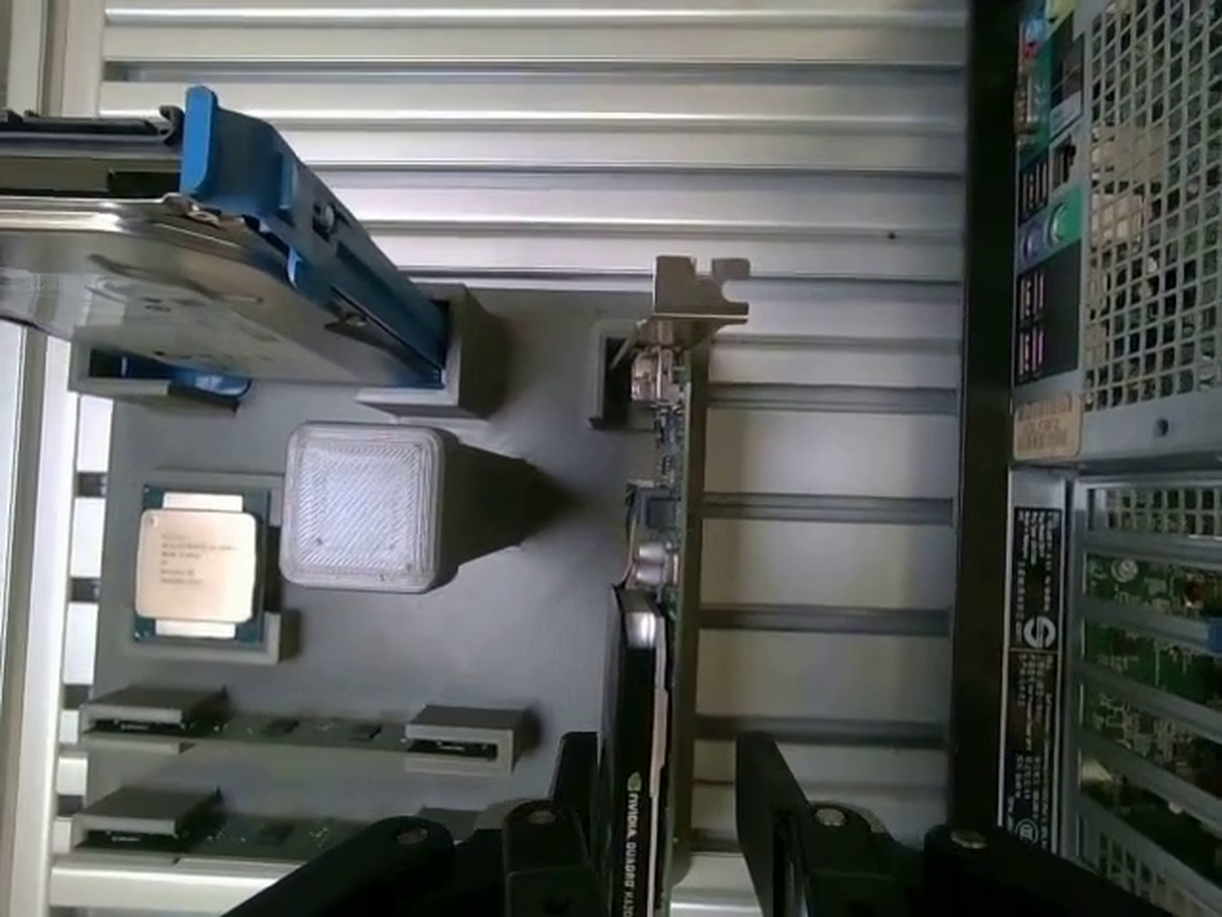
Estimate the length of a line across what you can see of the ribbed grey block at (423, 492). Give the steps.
Real size ≈ 2.8 cm
Edges: (417, 592), (427, 427)
Size in pixels = sqrt((427 - 417)^2 + (592 - 427)^2) = 165 px
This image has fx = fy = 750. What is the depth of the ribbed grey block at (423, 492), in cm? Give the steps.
Distance from the camera = focal length * real size / size in pixels = 750 * 2.8 / 165 = 12.7 cm
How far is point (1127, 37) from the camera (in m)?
0.194
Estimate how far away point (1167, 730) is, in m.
0.195
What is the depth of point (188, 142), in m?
0.111
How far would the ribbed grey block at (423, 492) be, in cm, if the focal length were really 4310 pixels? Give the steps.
Distance from the camera = focal length * real size / size in pixels = 4310 * 2.8 / 165 = 73.1 cm
